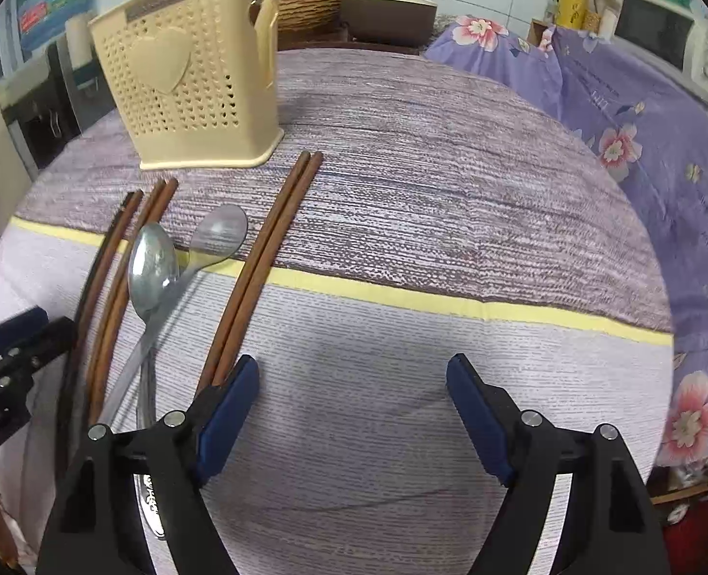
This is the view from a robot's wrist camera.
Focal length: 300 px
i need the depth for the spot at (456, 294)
About 14.6cm.

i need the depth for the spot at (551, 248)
About 16.5cm.

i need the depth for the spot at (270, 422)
About 10.8cm.

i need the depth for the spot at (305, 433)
About 10.7cm.

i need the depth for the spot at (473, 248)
About 16.5cm.

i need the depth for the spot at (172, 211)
About 17.3cm.

